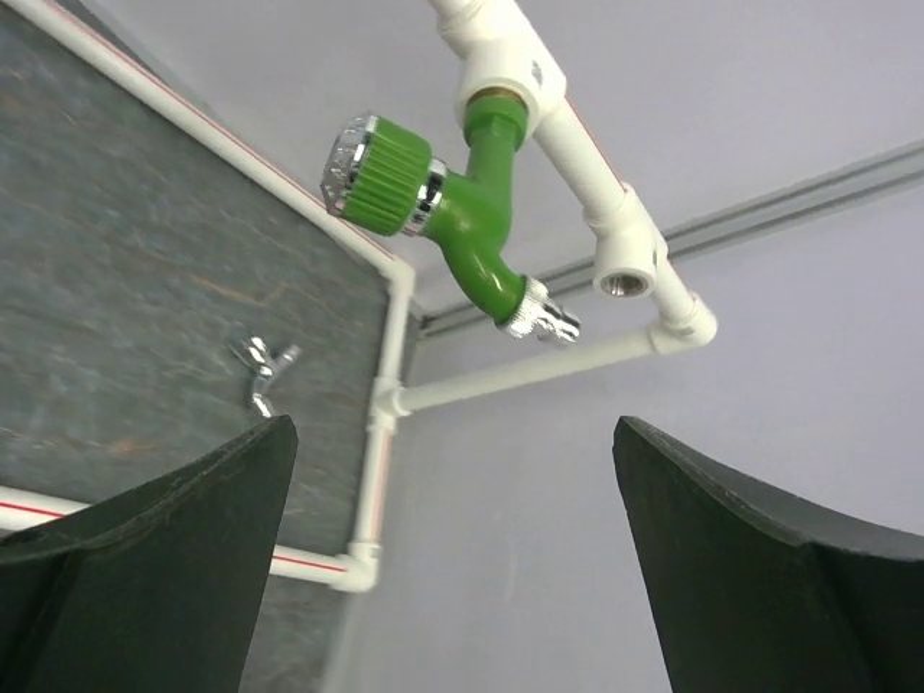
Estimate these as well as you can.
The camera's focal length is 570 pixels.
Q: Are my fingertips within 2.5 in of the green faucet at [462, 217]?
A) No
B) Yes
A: A
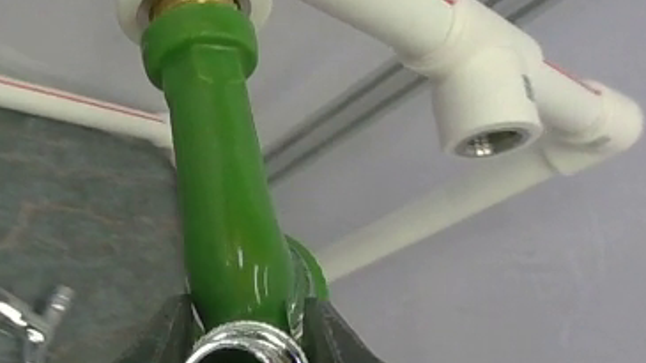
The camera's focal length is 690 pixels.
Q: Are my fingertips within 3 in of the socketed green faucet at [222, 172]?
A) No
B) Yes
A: B
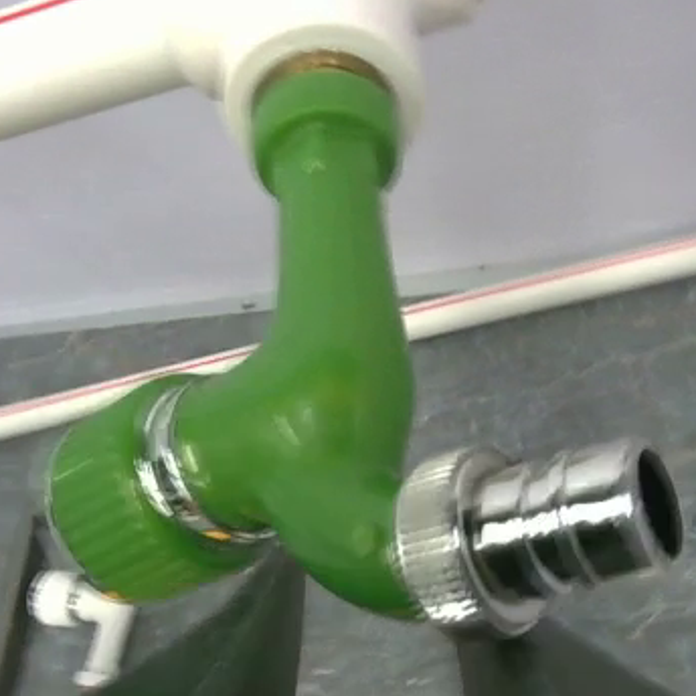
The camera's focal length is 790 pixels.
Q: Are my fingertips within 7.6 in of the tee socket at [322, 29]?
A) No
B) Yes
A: B
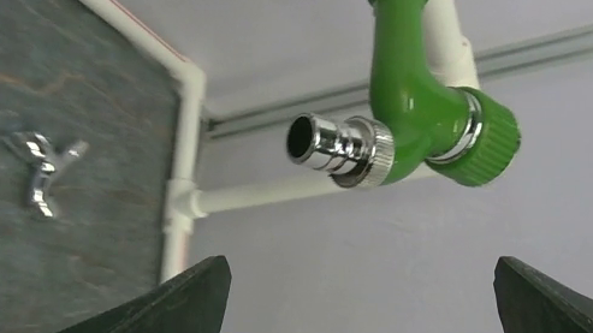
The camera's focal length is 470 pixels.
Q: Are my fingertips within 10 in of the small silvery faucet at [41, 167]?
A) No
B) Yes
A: A
